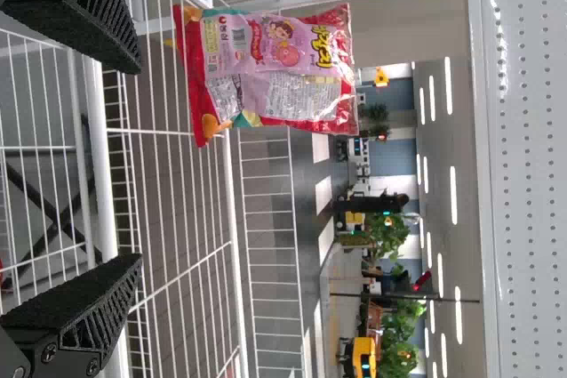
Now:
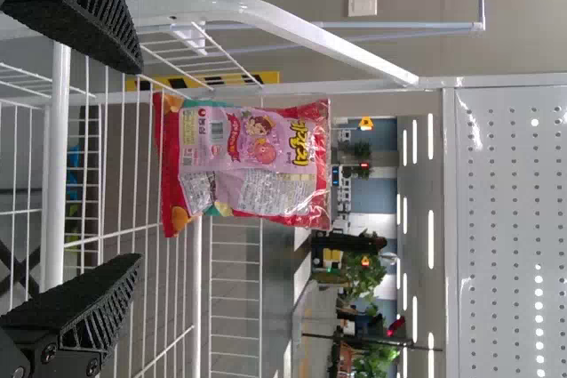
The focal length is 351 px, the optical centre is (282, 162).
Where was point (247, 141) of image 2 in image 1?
[270, 45]
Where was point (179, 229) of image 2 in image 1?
[210, 137]
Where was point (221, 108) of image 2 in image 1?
[241, 16]
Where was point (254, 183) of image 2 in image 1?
[280, 86]
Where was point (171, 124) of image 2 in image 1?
[192, 33]
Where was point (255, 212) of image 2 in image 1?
[283, 117]
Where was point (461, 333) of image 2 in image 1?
[497, 223]
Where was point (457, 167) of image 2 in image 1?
[485, 57]
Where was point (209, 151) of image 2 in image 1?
[233, 57]
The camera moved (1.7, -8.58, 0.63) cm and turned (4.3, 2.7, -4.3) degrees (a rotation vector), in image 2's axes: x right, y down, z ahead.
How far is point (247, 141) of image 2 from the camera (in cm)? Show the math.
In image 1: (270, 45)
Lens distortion: small
Without the rotation = (270, 45) rotated by (-4.3, -2.7, 4.3) degrees = (262, 72)
Shift in y = 72 − 141 = -69 px
Pixels from centre = 72 − 162 = -90 px
Depth = (focal length × move down − pixels from centre × move ahead) ÷ shift = (351 × (-8.58) − (-90) × 0.63) ÷ (-69) = (-3011.58 − (-56.7)) ÷ (-69) = -2954.88 ÷ (-69) = 42.8 cm
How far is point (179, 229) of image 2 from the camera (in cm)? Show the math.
In image 1: (210, 137)
Lens distortion: small
Without the rotation = (210, 137) rotated by (-4.3, -2.7, 4.3) degrees = (194, 157)
Shift in y = 157 − 229 = -72 px
Pixels from centre = 157 − 162 = -5 px
Depth = (focal length × move down − pixels from centre × move ahead) ÷ shift = (351 × (-8.58) − (-5) × 0.63) ÷ (-72) = (-3011.58 − (-3.15)) ÷ (-72) = -3008.43 ÷ (-72) = 41.8 cm
